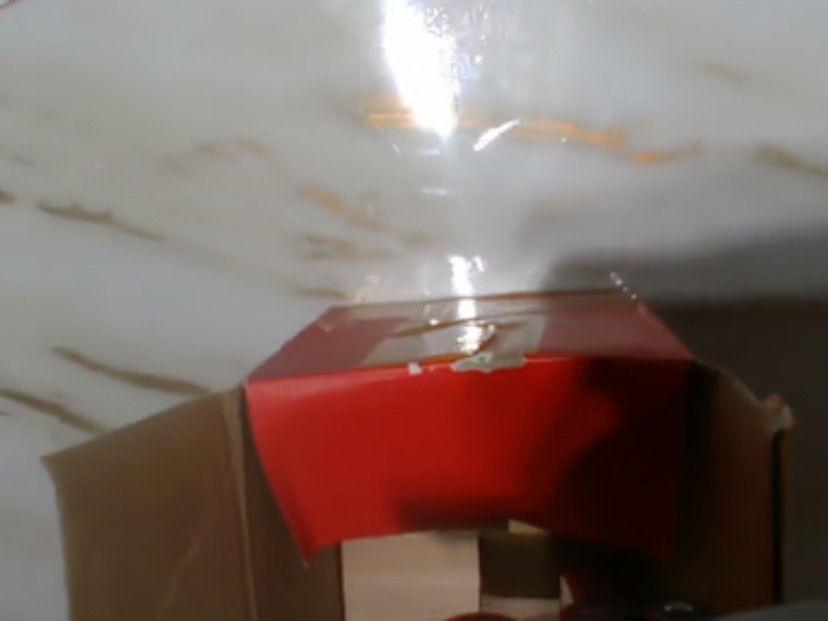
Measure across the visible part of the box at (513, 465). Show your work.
Actual size ≈ 15.4 cm
Opposite edges: (68, 577), (771, 401)
Size in the image = √((771 - 68)² + (577 - 401)²) = 725 px
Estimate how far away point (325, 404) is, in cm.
25.7
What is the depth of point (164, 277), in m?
0.39
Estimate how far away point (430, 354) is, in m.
0.26
